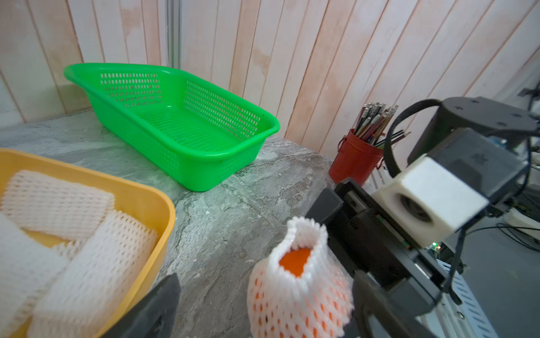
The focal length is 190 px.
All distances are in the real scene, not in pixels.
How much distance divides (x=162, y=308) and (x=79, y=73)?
1.481ft

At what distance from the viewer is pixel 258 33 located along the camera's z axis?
55.8 centimetres

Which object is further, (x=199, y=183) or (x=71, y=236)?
(x=199, y=183)

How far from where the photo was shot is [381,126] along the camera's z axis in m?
0.388

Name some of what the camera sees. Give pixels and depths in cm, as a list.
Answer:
- green basket [180, 129]: 45.8 cm
- yellow tub [140, 193]: 21.9 cm

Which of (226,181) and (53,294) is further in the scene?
(226,181)

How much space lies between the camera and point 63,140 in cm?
33.4

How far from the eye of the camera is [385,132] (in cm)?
44.0

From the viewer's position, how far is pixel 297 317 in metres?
0.107

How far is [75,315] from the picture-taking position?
0.139 m

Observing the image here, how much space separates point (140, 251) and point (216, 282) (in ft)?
0.294

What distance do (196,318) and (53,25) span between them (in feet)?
1.798

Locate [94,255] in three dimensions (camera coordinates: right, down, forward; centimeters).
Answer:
(-15.9, 7.1, 17.5)

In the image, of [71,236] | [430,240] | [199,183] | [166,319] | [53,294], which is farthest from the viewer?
[199,183]

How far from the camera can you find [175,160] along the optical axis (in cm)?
28.1

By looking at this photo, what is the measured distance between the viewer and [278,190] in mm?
386

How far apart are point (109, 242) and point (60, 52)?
1.422ft

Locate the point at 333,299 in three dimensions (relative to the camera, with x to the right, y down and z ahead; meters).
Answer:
(0.041, 0.071, 0.113)
